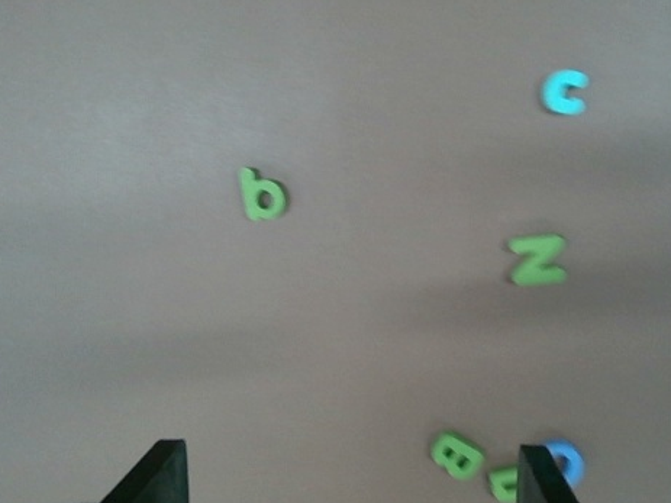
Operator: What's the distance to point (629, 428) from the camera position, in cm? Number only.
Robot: 36.0
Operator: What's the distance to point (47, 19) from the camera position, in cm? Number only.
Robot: 35.4
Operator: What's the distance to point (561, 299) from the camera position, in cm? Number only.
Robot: 34.9
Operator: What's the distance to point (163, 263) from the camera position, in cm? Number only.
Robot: 37.6
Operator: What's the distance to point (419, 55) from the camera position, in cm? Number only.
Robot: 33.1
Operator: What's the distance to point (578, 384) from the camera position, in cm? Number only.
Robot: 35.9
